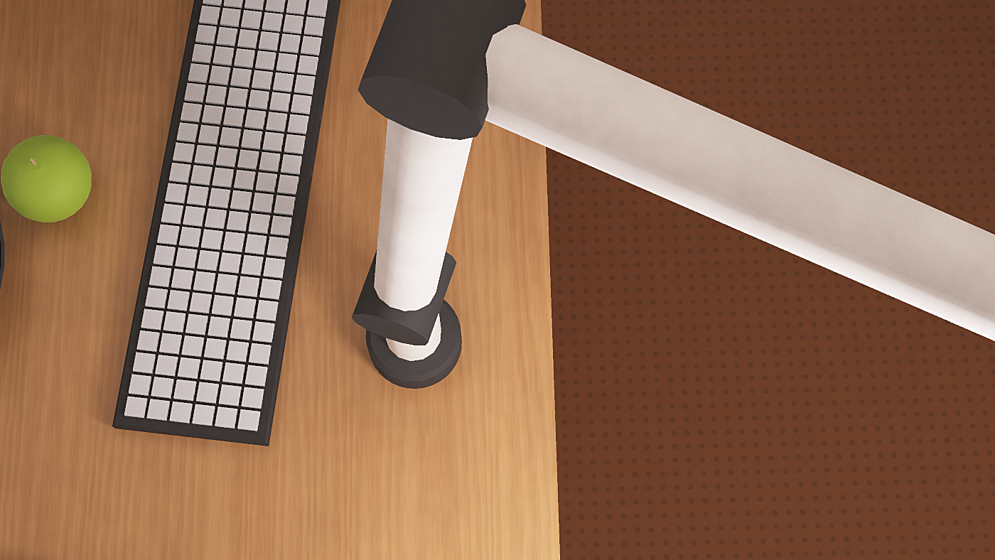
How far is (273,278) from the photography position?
1.307m

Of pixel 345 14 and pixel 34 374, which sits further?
pixel 345 14

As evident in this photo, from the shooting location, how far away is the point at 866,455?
2030 millimetres

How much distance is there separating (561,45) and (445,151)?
10.4 centimetres

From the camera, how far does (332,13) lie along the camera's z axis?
4.523ft

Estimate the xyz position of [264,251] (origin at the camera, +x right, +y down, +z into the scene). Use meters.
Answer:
(-0.200, -0.024, 1.312)

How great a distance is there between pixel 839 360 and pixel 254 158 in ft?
3.336

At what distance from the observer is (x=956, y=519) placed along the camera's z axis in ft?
6.579

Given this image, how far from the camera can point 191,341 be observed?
1.287 metres

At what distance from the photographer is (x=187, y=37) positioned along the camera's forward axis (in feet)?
4.506

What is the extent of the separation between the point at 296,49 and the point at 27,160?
253 millimetres

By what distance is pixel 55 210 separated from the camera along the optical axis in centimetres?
129.0

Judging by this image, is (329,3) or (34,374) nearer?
(34,374)

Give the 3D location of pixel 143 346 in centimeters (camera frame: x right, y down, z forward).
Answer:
(-29.7, 5.6, 128.6)

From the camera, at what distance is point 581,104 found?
698mm

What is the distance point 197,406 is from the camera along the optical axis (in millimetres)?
1271

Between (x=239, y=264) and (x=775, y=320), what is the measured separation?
97.9 cm

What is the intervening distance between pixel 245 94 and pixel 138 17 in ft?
0.440

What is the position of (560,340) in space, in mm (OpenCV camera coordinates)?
(85, 81, 2075)

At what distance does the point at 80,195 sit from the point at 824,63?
1.237 m

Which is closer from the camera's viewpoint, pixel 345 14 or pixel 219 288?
pixel 219 288
